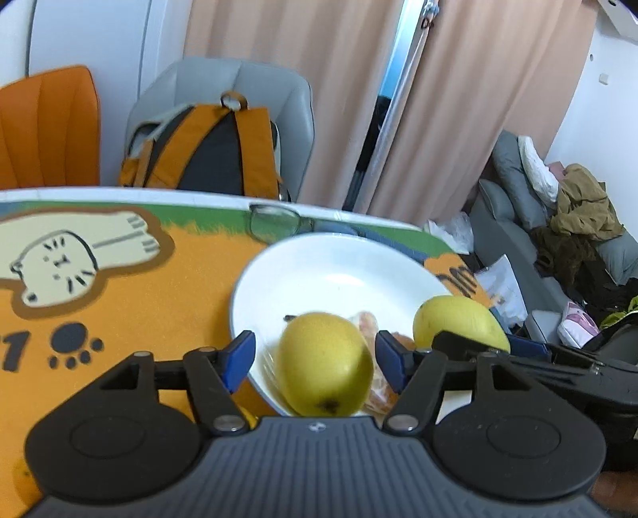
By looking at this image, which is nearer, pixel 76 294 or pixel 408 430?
pixel 408 430

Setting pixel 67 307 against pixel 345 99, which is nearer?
pixel 67 307

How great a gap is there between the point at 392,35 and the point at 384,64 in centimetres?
16.5

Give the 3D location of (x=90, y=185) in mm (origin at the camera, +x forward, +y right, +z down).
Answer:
(683, -685, -244)

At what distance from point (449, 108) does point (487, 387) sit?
5.486 ft

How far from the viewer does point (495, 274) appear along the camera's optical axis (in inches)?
55.25

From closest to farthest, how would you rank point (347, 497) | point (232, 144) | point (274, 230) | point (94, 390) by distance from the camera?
point (347, 497)
point (94, 390)
point (274, 230)
point (232, 144)

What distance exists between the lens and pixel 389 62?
3.990ft

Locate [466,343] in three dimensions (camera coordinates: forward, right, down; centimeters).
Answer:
(15.7, 9.0, 4.6)

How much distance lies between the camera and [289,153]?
615 millimetres

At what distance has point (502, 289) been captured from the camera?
1.301 m

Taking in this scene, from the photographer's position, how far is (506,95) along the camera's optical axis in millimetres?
1310

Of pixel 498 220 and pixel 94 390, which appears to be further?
pixel 498 220

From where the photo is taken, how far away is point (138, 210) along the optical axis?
1.016 ft

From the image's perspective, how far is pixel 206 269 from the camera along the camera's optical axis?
269 millimetres

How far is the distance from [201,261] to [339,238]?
13.7cm

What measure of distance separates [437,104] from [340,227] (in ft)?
4.518

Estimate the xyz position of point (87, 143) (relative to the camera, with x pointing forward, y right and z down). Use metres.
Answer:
(0.616, -0.666, -0.356)

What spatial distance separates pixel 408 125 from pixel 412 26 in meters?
0.559

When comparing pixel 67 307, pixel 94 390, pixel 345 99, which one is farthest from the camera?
pixel 345 99

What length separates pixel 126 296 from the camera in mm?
220

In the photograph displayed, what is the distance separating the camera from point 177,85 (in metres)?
0.575

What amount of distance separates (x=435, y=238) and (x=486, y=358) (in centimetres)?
37.3
